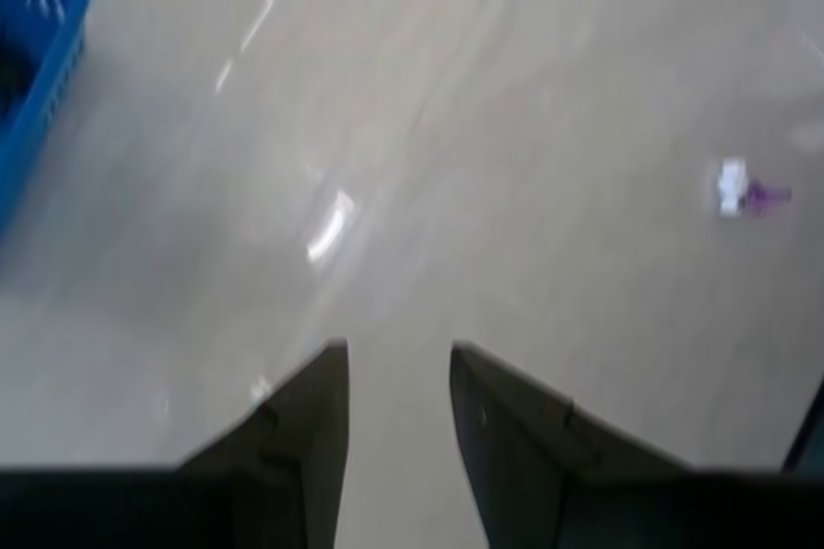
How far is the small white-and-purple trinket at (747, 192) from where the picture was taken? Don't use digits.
Fourteen inches
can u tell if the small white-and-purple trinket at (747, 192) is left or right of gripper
Right
